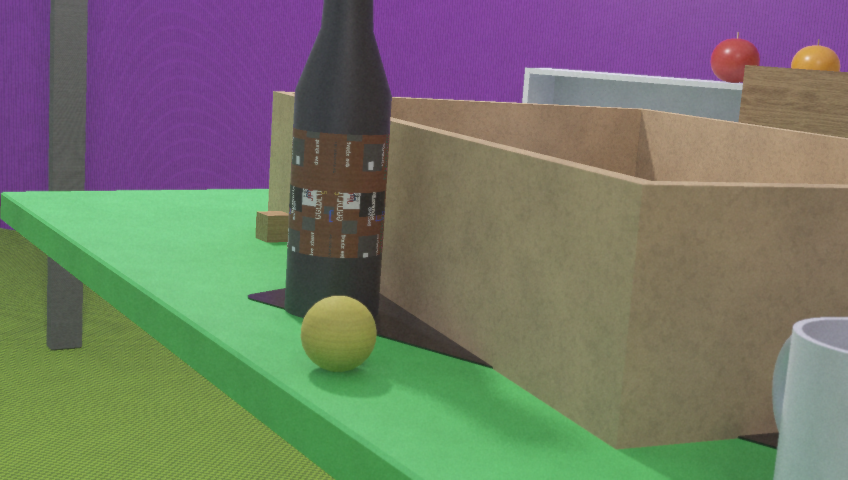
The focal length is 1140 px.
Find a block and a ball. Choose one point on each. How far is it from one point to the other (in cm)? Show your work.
Block: at (272, 226), depth ≈ 94.7 cm
Ball: at (338, 333), depth ≈ 57.7 cm
Gap in the image plane ≈ 10.2 cm
Depth gap = 94.7 − 57.7 = 37.0 cm
Straight-line distance = √(gap in the image plane² + depth gap²) = √(10.2² + 37.0²) = 38.4 cm
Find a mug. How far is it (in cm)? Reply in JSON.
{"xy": [812, 401], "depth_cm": 40.5}
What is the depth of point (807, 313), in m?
0.539
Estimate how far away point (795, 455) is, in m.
0.413
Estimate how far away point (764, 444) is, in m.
0.528
